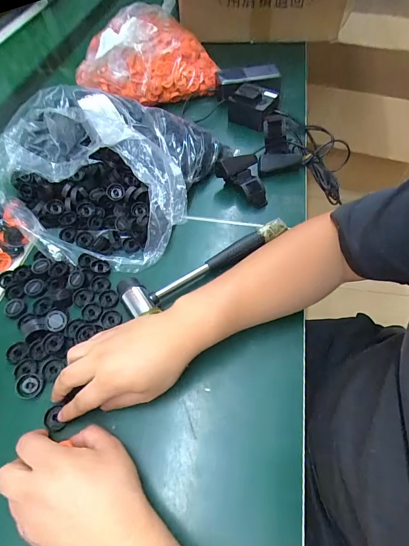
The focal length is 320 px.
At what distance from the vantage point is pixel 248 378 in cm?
37.5

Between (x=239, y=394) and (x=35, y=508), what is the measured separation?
0.21m

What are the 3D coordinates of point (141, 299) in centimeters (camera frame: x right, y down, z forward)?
(-7.6, 3.1, 39.0)

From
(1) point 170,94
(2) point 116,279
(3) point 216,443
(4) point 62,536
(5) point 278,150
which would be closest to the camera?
(4) point 62,536

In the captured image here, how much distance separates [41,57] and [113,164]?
1.13 meters

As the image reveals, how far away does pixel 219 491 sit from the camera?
12.47 inches

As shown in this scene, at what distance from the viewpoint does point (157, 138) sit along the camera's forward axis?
496 mm

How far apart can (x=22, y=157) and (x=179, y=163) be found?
0.708 ft

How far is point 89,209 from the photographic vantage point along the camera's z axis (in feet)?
1.62

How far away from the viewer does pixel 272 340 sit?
385 mm

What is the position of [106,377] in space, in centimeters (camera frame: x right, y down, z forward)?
(-9.2, 9.7, 30.6)

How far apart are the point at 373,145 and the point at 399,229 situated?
1136 millimetres

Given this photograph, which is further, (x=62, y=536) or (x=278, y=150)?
(x=278, y=150)

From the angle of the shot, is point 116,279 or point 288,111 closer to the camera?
point 116,279

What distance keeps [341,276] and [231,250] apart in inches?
5.57

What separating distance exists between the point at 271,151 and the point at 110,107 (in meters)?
0.26

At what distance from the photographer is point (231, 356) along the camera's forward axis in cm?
37.6

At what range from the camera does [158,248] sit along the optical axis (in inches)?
17.68

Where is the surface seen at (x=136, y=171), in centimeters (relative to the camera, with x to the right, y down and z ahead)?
(-9.9, -14.6, 46.4)

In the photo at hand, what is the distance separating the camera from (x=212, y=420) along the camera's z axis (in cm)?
35.0

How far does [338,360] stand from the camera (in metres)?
0.50

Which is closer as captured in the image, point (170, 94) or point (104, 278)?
point (104, 278)

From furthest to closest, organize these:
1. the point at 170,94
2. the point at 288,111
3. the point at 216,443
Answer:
the point at 170,94 → the point at 288,111 → the point at 216,443
